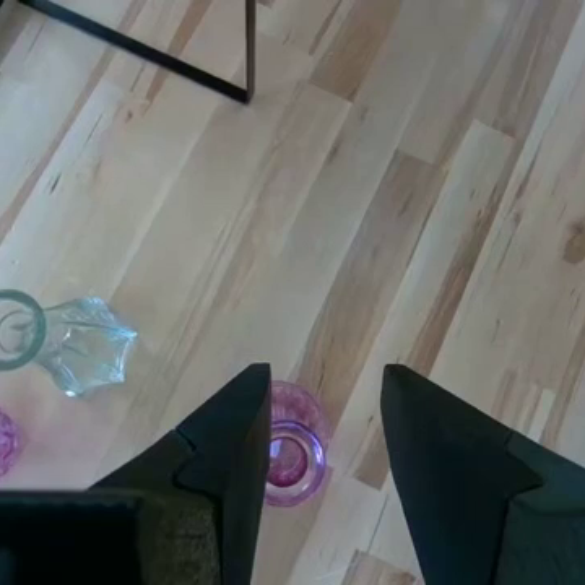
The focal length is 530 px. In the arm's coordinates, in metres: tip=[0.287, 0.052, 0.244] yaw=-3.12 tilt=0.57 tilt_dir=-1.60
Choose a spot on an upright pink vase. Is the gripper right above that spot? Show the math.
Upright pink vase: at (291, 455)
Going straight down, the gripper lands at: (290, 405)
Error right in the image ≈ -0.004 m
Error up in the image ≈ -0.022 m
Image right, in the arm's axes = (cos(yaw), sin(yaw)) = (cos(-3.12), sin(-3.12)) = (-1.000, -0.022)
Image up, in the arm's axes = (-sin(yaw), cos(yaw)) = (0.022, -1.000)
Move = error right * image right + error up * image up = -0.004 * (-1.000, -0.022) + (-0.022) * (0.022, -1.000) = (0.004, 0.022) m
New position = tip + move = (0.287, 0.052) + (0.004, 0.022) = (0.291, 0.074) m
Distance to move = sqrt(0.004^2 + 0.022^2) = 0.022 m
Lined up (within 0.02 m)? 0.022 >= 0.02, so no
